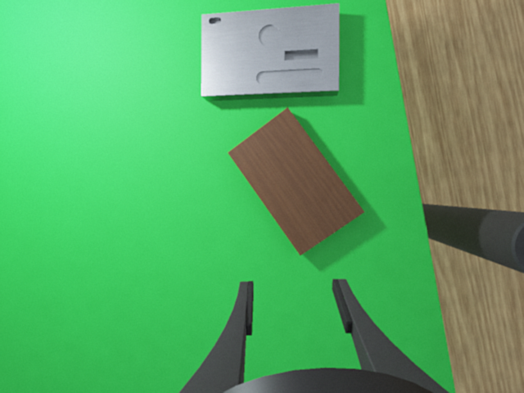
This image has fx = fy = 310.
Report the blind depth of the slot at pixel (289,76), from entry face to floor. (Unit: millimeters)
approximately 3 mm
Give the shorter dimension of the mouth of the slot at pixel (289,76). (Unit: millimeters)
approximately 20 mm
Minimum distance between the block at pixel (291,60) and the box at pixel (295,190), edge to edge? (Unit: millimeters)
approximately 21 mm
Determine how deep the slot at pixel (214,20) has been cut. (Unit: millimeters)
approximately 8 mm
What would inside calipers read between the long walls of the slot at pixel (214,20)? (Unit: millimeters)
approximately 10 mm
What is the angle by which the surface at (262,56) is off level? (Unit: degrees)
approximately 0 degrees
